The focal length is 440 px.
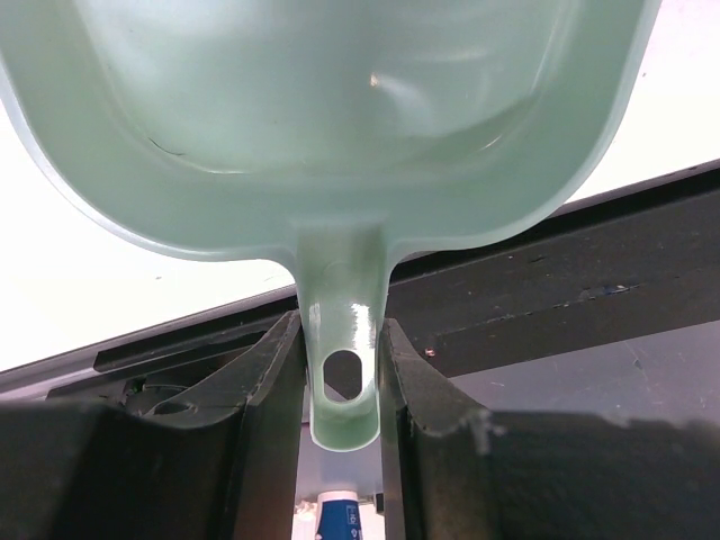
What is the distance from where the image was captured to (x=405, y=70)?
0.131m

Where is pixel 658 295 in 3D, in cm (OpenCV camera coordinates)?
(18.0, 1.2, 26.1)

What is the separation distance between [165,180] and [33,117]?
0.042 m

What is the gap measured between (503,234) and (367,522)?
68.4 centimetres

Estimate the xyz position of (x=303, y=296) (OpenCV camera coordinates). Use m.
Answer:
(-0.015, 0.006, 0.125)

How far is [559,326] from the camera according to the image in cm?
28.6

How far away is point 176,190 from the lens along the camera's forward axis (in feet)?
0.435

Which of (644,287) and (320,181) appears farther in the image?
(644,287)

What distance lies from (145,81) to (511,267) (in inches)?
7.41

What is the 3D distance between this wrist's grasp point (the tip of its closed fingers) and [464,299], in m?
0.128

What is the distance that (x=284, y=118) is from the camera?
139mm

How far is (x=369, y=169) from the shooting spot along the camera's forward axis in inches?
5.72

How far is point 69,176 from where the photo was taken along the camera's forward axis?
0.099 metres

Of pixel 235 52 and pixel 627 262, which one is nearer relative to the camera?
pixel 235 52

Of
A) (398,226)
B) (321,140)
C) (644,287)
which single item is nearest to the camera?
(398,226)

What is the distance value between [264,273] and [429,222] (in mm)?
131

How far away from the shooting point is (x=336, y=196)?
0.138 meters

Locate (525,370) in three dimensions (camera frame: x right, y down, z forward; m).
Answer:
(0.130, 0.074, 0.340)

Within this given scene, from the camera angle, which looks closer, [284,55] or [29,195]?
[284,55]

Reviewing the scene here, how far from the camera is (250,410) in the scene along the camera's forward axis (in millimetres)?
76

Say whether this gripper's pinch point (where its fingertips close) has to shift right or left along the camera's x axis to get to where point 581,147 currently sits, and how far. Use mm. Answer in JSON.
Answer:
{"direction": "right", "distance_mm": 62}

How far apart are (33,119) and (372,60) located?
8.8 centimetres

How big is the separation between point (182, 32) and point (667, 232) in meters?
0.231

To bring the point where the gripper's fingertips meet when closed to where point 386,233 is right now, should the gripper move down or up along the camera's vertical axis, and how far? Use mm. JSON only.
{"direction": "up", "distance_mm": 28}

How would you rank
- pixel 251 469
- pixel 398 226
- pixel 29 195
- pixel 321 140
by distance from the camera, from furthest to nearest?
pixel 29 195, pixel 321 140, pixel 398 226, pixel 251 469

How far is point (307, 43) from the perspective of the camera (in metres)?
0.127

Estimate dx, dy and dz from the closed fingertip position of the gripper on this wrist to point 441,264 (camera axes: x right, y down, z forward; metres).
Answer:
(0.050, -0.023, 0.087)
